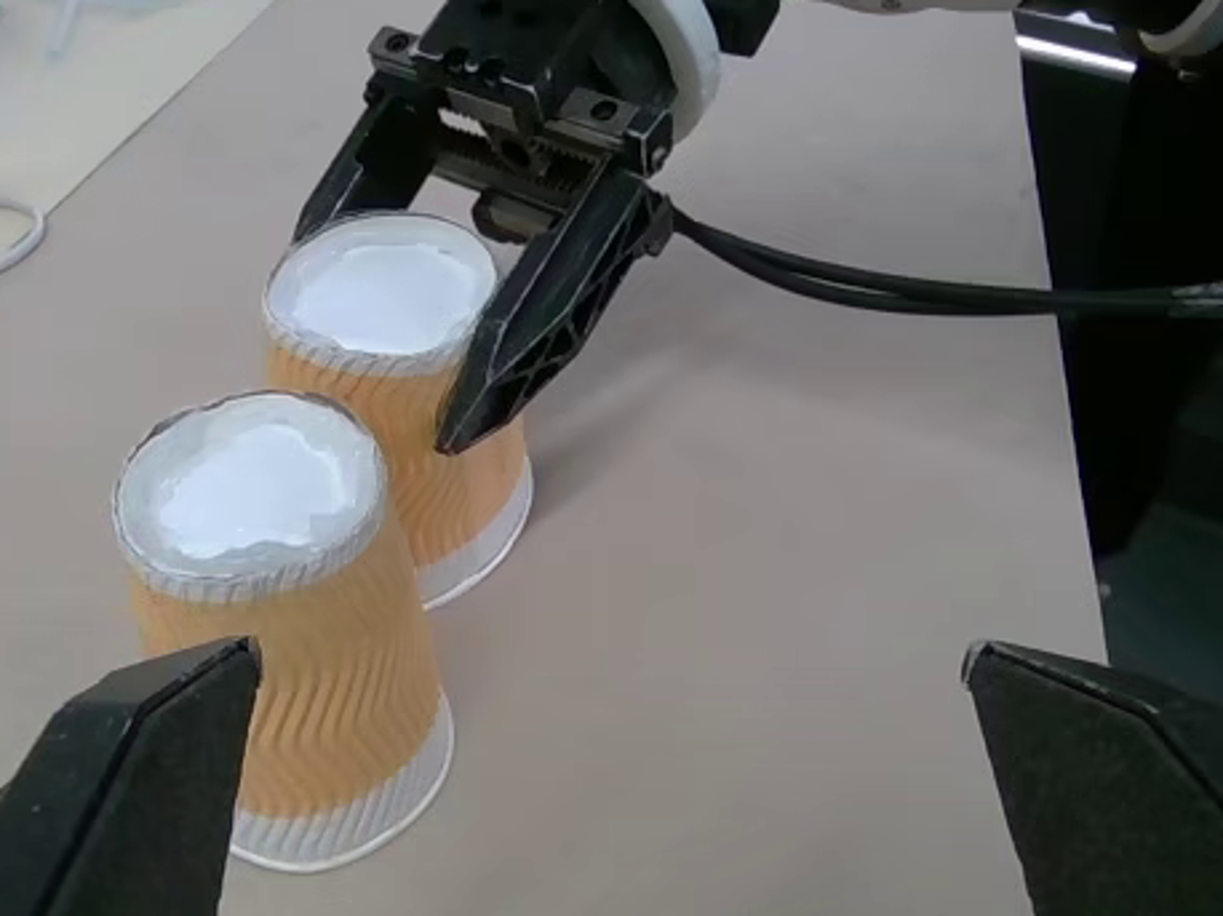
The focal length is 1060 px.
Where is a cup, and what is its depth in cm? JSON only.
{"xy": [260, 532], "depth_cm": 19.2}
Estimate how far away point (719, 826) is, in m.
0.246
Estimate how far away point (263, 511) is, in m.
0.195
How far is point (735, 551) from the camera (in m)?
0.303
